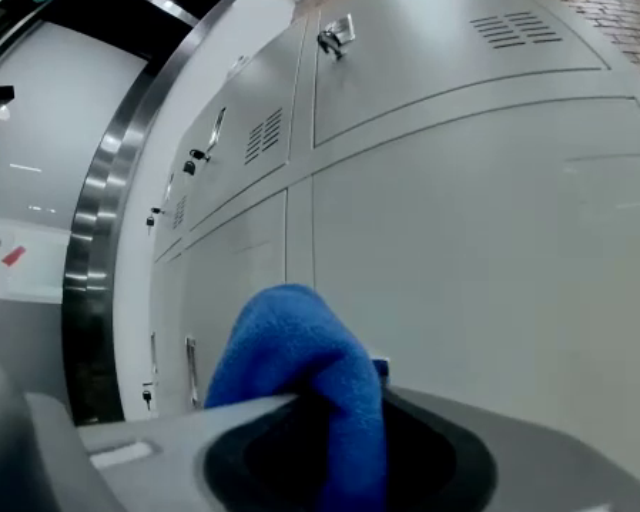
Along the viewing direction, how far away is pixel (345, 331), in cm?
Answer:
9
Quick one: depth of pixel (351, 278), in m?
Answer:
0.14
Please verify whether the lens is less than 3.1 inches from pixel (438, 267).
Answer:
nope
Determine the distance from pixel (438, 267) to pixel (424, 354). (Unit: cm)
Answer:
5
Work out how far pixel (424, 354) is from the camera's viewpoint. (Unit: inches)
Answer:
4
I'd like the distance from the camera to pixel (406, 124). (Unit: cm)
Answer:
14
